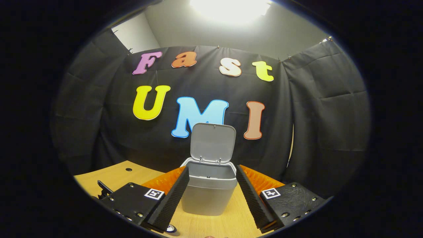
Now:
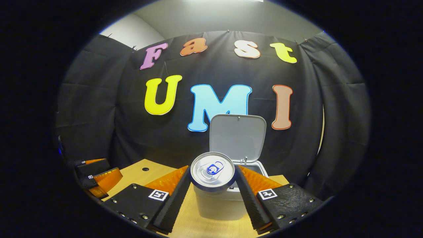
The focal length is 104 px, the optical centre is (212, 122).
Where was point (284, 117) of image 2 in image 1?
[255, 129]
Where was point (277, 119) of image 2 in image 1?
[249, 131]
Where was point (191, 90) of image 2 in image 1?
[177, 100]
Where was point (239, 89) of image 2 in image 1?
[218, 103]
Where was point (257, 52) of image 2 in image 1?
[239, 70]
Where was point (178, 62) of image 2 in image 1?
[168, 73]
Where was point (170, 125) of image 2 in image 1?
[155, 130]
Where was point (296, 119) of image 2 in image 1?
[267, 131]
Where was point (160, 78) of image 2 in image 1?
[150, 86]
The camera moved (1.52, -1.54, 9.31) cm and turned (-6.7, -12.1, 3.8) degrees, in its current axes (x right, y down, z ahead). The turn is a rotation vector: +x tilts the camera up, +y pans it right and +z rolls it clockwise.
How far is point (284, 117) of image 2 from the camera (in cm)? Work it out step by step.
Same point in image 1: (255, 129)
Lens distortion: too large to triangulate
Estimated depth: about 51.1 cm
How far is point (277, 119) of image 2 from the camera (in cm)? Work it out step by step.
Same point in image 1: (249, 131)
Lens distortion: too large to triangulate
Estimated depth: about 51.5 cm
